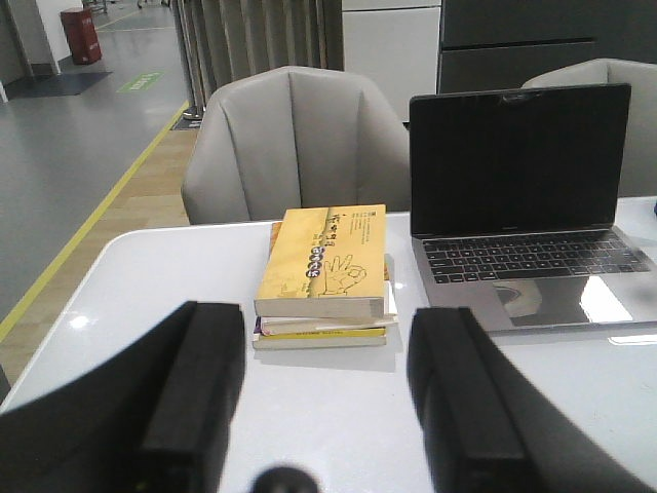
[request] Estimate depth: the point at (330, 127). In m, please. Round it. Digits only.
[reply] 1.05
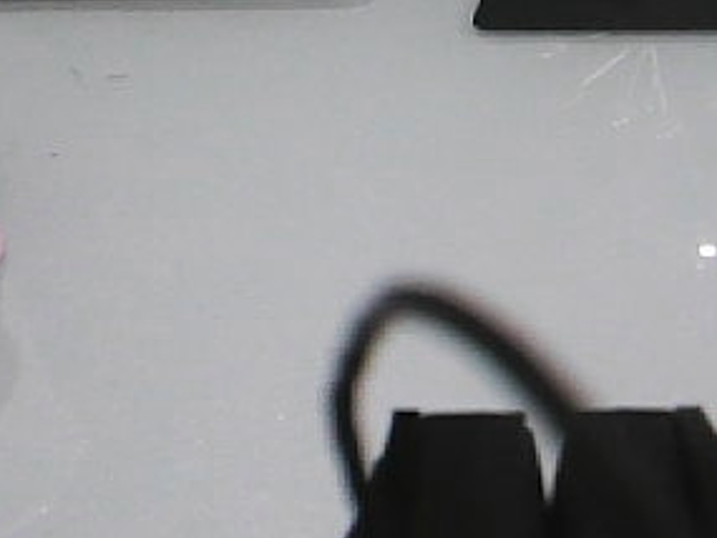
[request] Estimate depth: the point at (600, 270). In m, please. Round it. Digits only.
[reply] 0.41
